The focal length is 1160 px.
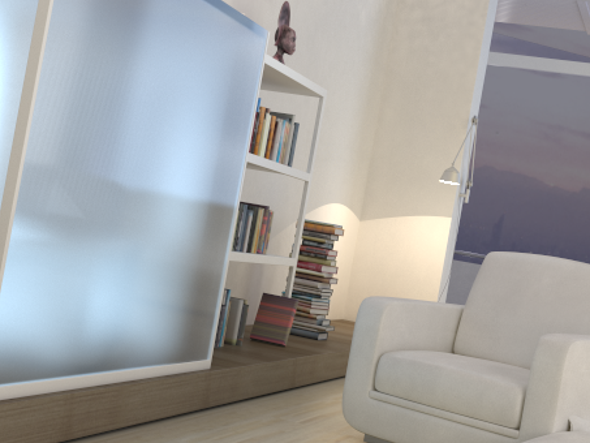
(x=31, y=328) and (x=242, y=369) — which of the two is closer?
(x=31, y=328)

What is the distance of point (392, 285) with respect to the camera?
897 centimetres

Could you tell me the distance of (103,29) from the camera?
342 cm

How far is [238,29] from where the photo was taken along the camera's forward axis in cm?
440

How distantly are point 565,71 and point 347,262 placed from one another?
3.64 meters

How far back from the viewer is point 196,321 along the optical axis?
4.48m

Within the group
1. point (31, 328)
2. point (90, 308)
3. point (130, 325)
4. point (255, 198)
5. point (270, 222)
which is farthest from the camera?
point (255, 198)

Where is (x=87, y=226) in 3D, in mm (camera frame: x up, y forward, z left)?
(-14, 3533, 636)

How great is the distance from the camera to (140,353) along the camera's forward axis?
4.04 metres

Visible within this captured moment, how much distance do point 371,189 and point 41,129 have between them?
6.03 m

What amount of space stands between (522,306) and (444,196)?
4.08 m

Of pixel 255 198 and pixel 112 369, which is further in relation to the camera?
pixel 255 198

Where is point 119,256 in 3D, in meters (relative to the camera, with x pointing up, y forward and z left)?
(-0.11, 3.77, 0.58)

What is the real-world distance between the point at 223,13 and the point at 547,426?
1.89 m

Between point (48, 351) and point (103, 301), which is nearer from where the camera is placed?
point (48, 351)

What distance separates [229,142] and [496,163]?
12.2 meters

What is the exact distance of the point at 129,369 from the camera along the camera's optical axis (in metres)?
3.98

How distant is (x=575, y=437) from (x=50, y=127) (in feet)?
6.98

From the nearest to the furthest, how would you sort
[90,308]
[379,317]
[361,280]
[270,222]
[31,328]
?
[31,328] → [90,308] → [379,317] → [270,222] → [361,280]

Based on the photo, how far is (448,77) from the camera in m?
8.93

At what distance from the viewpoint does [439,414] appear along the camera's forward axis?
14.3ft

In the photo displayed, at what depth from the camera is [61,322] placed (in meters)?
3.48

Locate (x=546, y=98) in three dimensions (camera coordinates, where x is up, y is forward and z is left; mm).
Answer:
(1759, 16541, -3586)
